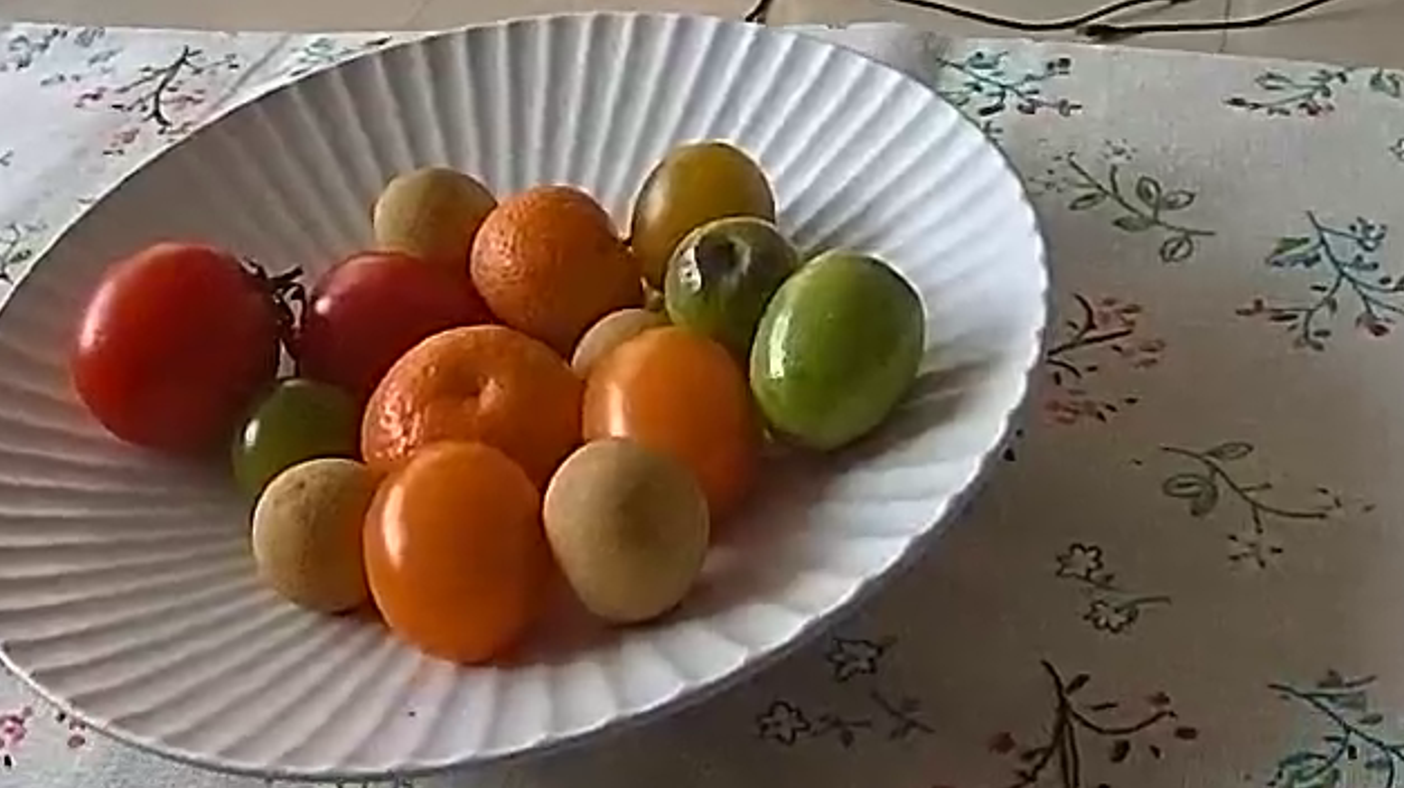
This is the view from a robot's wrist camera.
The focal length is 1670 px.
Operator: Ignore everything else; how wide is the olive-yellow round fruit at (x=623, y=511)? Don't use digits.
Robot: one inch
Operator: How much is the distance from the red tomato at (x=175, y=341) to the green round fruit at (x=847, y=330)? Don't use digits.
Robot: five inches
Operator: How wide is the green round fruit at (x=847, y=330), for grasping purposes? Don't use digits.
Robot: one inch
